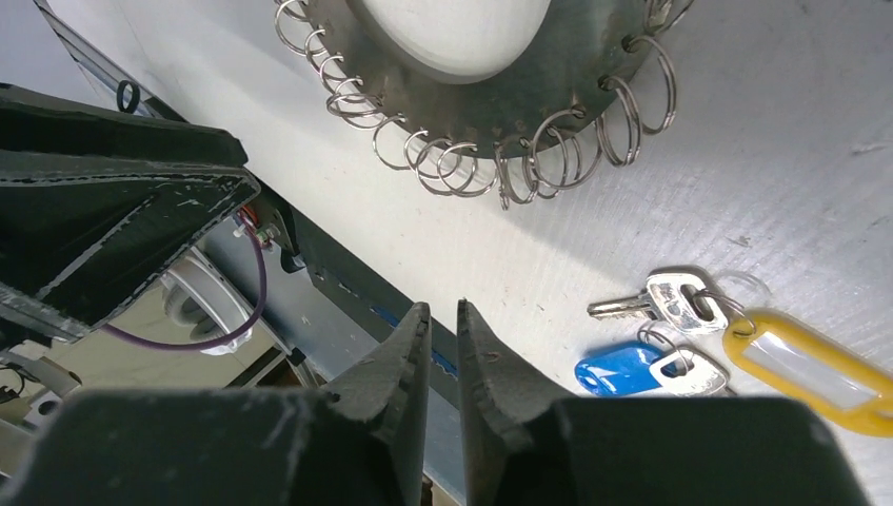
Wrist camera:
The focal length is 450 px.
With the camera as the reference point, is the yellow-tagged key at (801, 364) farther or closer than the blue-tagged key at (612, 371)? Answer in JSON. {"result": "closer"}
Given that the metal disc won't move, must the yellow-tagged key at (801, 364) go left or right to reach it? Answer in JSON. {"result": "left"}
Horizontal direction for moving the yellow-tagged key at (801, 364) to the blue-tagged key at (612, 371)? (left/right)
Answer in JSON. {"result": "left"}
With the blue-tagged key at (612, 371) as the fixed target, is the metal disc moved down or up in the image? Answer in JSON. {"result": "down"}
